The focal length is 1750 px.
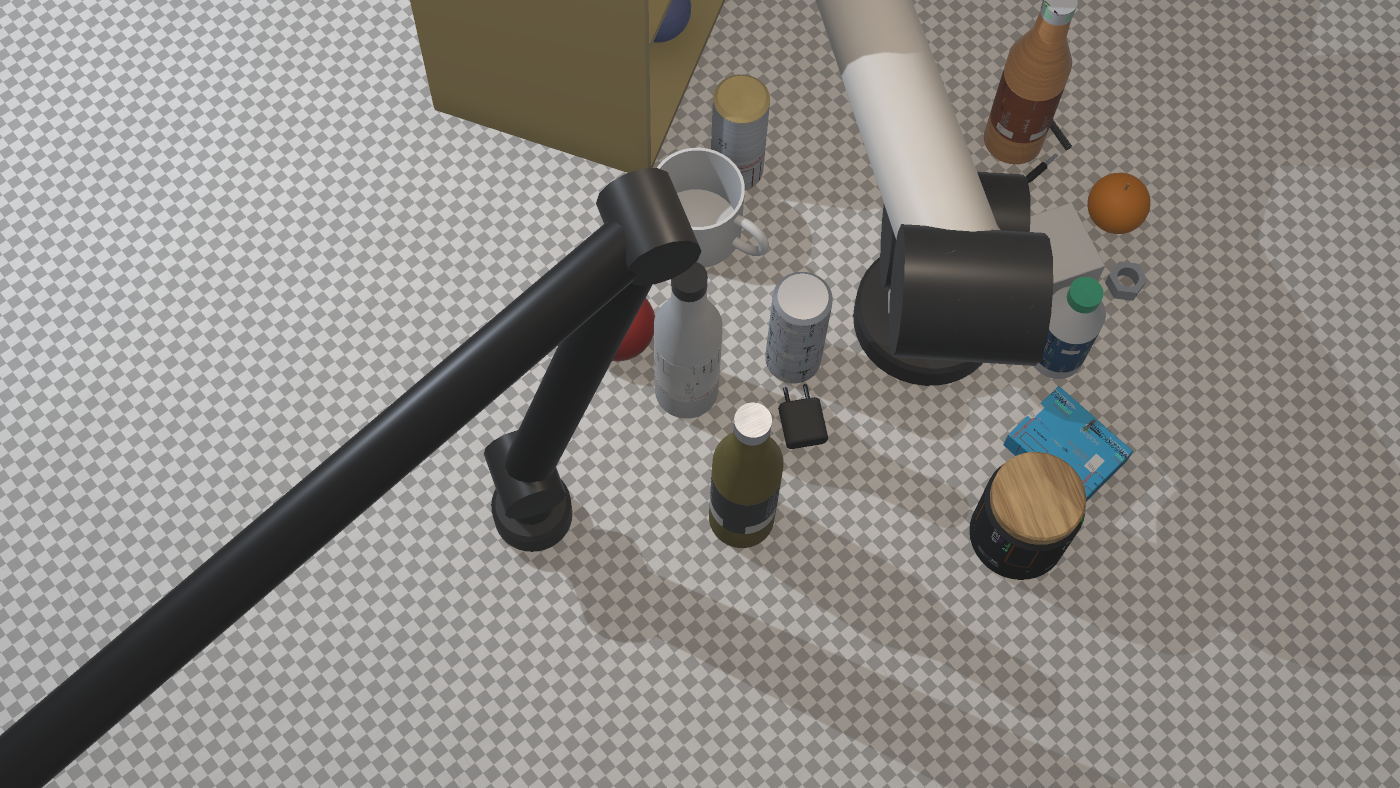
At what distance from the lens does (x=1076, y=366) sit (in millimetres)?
1636

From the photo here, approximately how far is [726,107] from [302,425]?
0.491 meters

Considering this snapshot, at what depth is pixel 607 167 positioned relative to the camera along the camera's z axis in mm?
1738

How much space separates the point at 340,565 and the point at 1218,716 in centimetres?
78.9

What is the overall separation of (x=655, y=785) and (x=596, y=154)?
2.033 feet

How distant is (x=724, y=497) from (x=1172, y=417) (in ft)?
1.502

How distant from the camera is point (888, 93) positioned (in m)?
1.464

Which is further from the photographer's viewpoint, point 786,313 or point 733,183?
point 733,183

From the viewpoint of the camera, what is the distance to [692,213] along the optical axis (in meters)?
1.715

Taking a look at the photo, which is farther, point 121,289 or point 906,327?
point 121,289

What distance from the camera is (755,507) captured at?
1485 millimetres

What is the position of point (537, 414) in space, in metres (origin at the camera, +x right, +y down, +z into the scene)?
(-0.128, 0.016, 1.379)

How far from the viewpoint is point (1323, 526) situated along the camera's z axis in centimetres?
160.1

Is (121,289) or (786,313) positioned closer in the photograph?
(786,313)

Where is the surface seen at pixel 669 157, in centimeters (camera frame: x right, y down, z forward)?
(-2.9, -22.4, 165.5)

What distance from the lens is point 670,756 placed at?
1507mm

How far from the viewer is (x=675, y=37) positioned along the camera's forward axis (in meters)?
1.790
